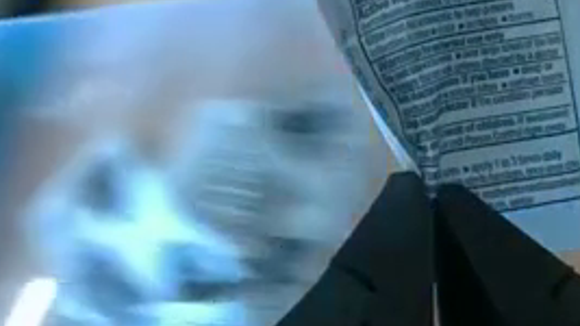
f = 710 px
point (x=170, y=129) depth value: 31.6 cm.
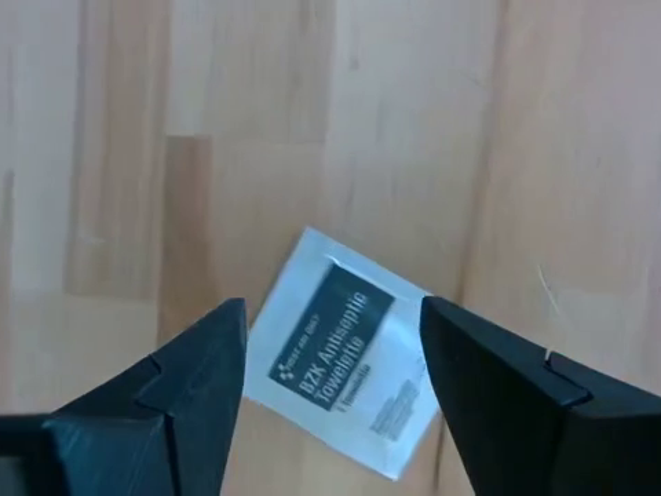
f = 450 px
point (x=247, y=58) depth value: 11.7 cm.
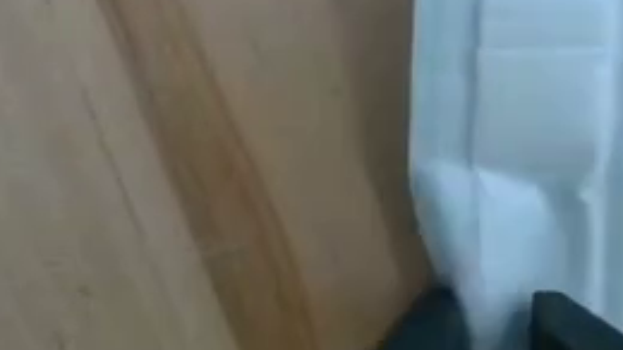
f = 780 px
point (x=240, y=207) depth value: 9.4 cm.
